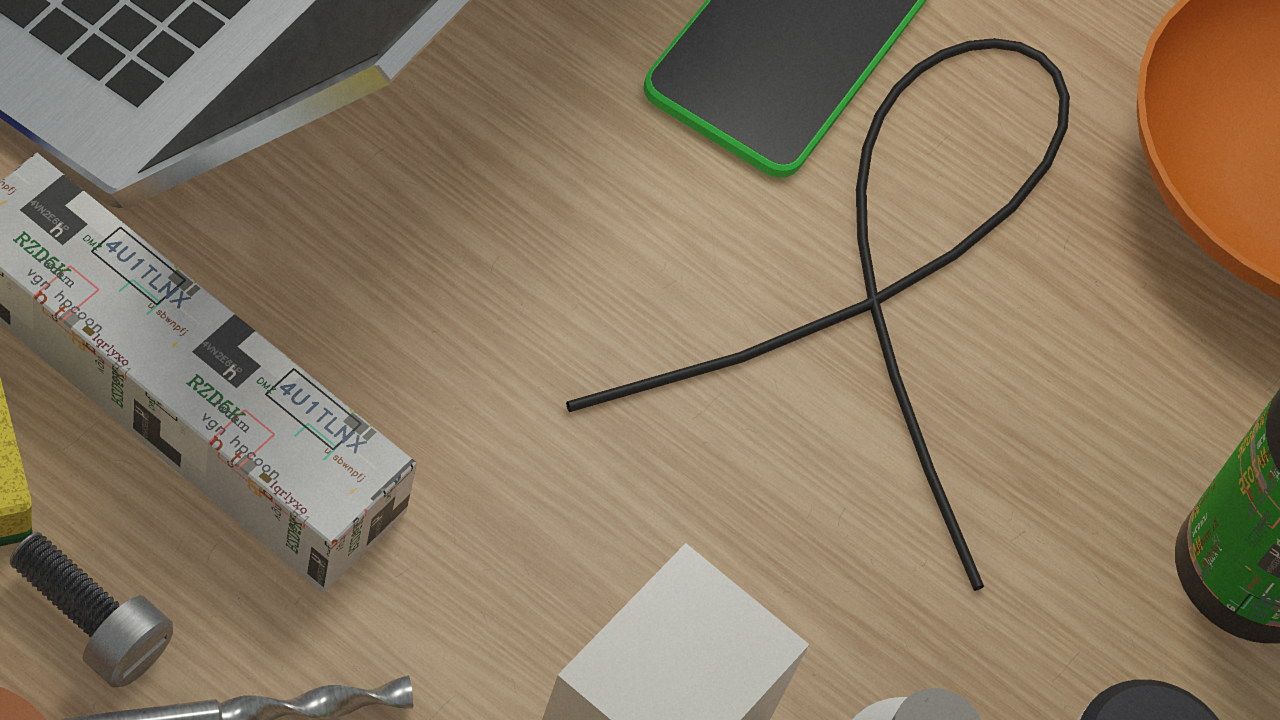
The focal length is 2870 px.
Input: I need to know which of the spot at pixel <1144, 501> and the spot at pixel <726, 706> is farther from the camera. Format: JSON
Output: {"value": "spot at pixel <1144, 501>"}
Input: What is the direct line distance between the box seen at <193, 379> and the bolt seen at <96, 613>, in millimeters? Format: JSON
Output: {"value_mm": 91}
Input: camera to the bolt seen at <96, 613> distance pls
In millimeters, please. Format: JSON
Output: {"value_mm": 991}
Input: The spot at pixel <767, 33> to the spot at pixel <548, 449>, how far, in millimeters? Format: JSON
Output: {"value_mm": 219}
